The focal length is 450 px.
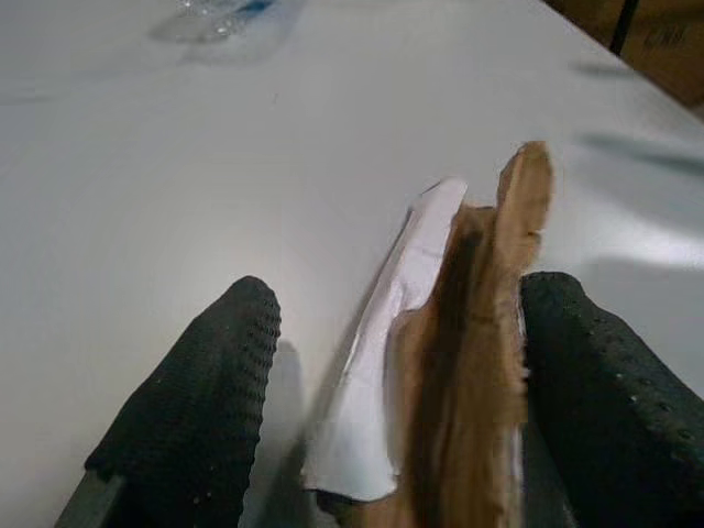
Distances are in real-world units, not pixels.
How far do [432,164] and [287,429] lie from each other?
114mm

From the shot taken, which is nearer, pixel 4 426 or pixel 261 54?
pixel 4 426

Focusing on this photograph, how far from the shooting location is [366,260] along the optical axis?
0.14 m

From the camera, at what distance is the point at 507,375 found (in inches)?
2.93

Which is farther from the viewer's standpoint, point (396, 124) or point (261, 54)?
point (261, 54)

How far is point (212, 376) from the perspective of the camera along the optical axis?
6.6 centimetres

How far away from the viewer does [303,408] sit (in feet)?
0.34

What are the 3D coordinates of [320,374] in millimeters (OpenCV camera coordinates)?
(-9, 28, 112)

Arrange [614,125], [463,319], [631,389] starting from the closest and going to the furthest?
[631,389], [463,319], [614,125]

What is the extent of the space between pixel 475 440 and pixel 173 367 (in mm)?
50

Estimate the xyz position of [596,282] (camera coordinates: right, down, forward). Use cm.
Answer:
(6.9, 0.6, 12.7)

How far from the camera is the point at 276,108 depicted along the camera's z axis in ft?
0.69

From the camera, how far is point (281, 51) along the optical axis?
0.26 metres

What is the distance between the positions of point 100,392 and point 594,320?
0.11m

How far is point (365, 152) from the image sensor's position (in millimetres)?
180

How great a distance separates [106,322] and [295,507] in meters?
0.08

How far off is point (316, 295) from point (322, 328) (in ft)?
0.04

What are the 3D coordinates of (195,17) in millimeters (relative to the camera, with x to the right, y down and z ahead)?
(-107, -165, 297)

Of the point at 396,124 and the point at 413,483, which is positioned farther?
the point at 396,124

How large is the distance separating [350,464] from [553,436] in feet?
0.12

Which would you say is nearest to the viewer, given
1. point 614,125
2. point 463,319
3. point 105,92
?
point 463,319

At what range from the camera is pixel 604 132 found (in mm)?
183

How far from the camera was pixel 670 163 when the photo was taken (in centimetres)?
16.5
